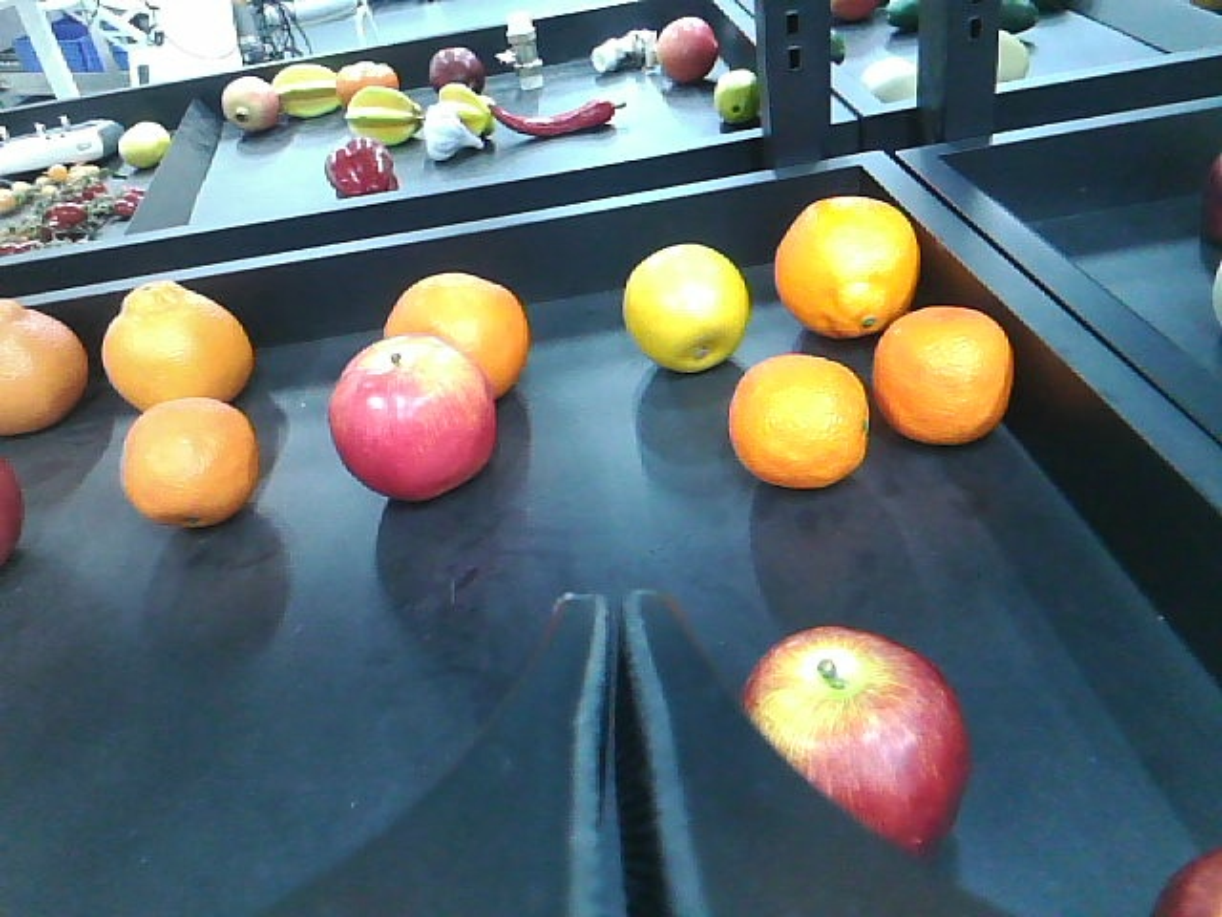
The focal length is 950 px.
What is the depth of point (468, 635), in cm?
47.2
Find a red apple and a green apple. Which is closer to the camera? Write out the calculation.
Red apple: at (854, 707), depth ≈ 30.8 cm
Green apple: at (146, 142), depth ≈ 130.1 cm
Depths: 30.8 < 130.1
Closer: red apple
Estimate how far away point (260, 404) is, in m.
0.71
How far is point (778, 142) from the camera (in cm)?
77.0
